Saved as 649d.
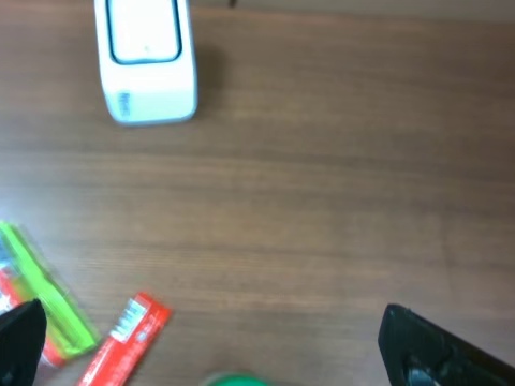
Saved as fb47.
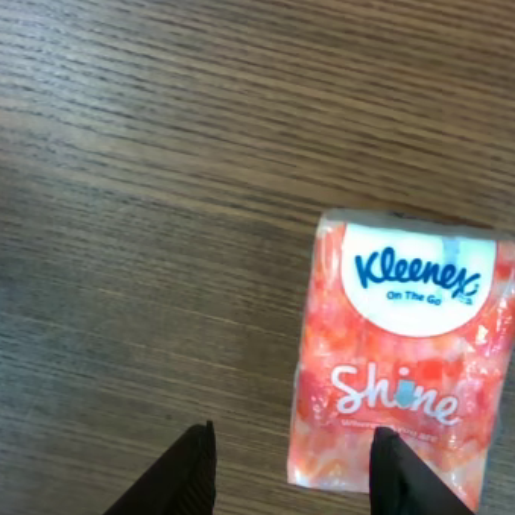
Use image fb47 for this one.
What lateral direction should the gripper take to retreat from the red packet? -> left
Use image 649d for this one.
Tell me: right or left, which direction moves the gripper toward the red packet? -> left
